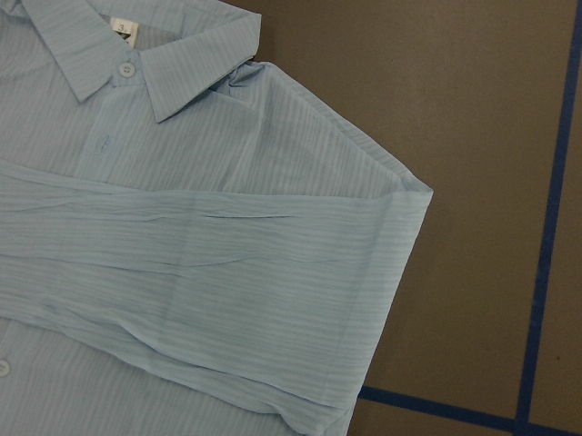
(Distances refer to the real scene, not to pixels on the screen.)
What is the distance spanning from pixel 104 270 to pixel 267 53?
0.224 meters

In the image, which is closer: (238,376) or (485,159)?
(238,376)

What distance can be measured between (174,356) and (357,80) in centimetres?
26.8

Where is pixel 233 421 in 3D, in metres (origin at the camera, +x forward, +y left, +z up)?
(0.313, 0.044, -0.152)

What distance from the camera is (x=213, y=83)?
34.5cm

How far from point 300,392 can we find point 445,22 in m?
0.331

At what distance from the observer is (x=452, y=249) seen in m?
0.337

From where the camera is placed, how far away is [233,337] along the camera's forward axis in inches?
12.65

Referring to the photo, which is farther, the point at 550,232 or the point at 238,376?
the point at 550,232

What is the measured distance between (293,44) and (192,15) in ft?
0.297

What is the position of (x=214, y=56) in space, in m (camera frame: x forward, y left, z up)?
(0.350, 0.065, 0.133)

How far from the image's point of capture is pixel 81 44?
1.168 ft

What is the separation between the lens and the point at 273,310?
1.066 feet

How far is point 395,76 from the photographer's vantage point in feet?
1.177

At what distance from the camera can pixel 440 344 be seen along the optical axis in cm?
32.6

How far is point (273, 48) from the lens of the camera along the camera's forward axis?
362mm

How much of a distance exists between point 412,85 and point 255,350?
0.252 m

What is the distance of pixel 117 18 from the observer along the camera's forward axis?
362 mm

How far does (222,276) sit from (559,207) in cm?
27.9

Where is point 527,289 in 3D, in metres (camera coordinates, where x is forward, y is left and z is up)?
(0.333, -0.187, -0.058)
